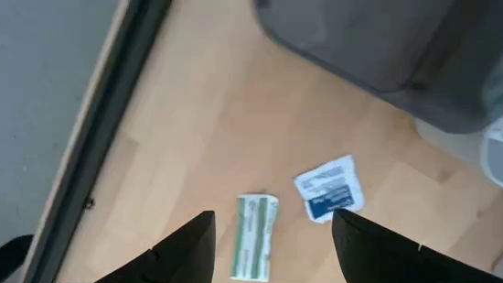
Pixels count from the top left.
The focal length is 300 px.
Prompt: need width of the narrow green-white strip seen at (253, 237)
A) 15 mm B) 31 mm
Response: B

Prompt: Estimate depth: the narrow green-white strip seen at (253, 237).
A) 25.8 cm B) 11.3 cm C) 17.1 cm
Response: A

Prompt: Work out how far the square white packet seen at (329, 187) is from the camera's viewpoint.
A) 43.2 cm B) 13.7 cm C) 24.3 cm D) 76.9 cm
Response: C

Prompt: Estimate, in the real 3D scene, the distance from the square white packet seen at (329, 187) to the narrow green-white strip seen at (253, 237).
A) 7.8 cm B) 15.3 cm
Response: A

